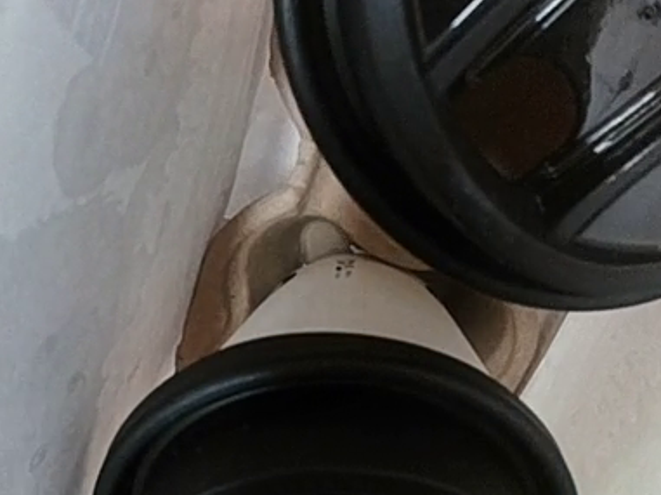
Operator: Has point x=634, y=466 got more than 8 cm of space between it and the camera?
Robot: yes
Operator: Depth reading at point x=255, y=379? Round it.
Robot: Point x=255, y=379 sits about 8 cm away.
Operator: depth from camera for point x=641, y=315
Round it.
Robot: Depth: 17 cm.
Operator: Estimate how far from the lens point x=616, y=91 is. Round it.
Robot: 10 cm, roughly.
